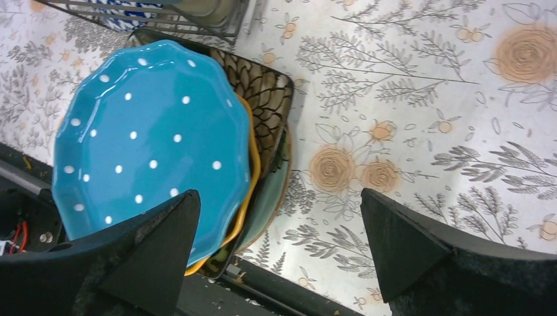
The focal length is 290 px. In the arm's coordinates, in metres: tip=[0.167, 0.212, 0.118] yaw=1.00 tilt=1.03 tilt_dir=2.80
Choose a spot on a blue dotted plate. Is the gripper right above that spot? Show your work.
Blue dotted plate: pixel (151, 145)
Spot straight below the gripper: (325, 194)
Error right in the image ≈ -0.139 m
Error up in the image ≈ 0.043 m
Image right, in the arm's axes = (cos(yaw), sin(yaw)) = (cos(1.00), sin(1.00)) = (0.540, 0.841)
Image up, in the arm's axes = (-sin(yaw), cos(yaw)) = (-0.841, 0.540)
Move = error right × image right + error up × image up = -0.139 × (0.540, 0.841) + 0.043 × (-0.841, 0.540) = (-0.111, -0.094) m
New position = tip + move = (0.167, 0.212) + (-0.111, -0.094) = (0.056, 0.118) m
Distance to move = √((-0.111)² + (-0.094)²) = 0.145 m
Lined up (within 0.02 m)? 0.145 ≥ 0.02, so no
